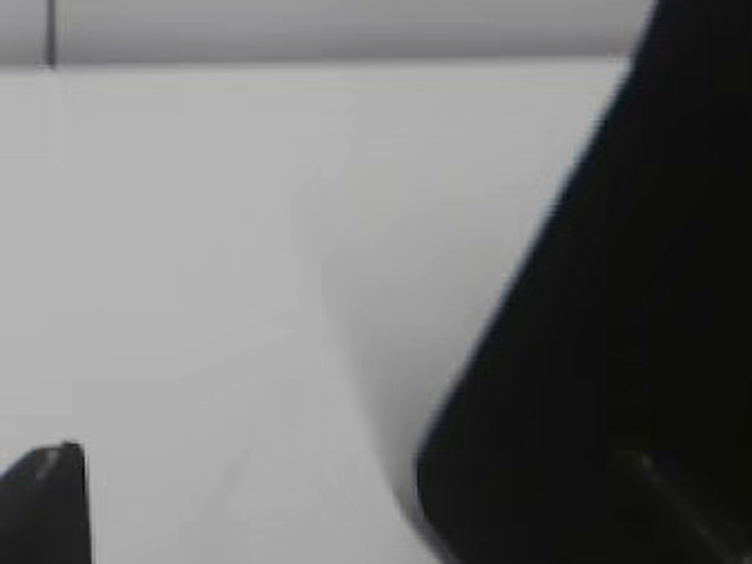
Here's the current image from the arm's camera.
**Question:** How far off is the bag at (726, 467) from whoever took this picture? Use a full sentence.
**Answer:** Measured from the camera, the bag at (726, 467) is 19.7 cm away.

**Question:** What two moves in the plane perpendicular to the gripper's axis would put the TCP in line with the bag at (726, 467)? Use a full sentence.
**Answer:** The sideways and vertical offset from the gripper's axis to the bag at (726, 467) is 7.0 cm right and 3.7 cm down.

